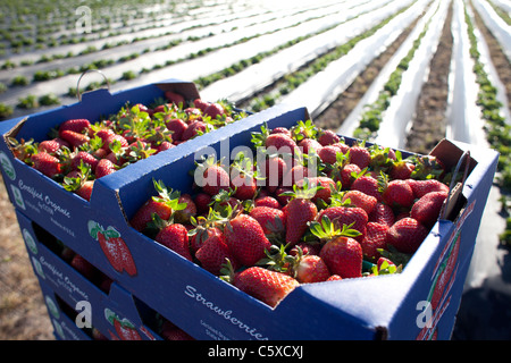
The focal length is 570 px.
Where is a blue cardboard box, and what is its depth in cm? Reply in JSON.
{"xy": [83, 293], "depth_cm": 60.5}
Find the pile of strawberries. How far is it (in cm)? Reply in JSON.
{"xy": [299, 211], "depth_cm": 50.9}
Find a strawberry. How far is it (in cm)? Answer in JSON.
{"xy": [265, 284], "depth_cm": 43.3}
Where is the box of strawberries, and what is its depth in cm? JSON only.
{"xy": [295, 234], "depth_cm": 50.2}
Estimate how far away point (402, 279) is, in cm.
38.4
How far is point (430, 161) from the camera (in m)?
0.586
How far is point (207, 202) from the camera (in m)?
0.551
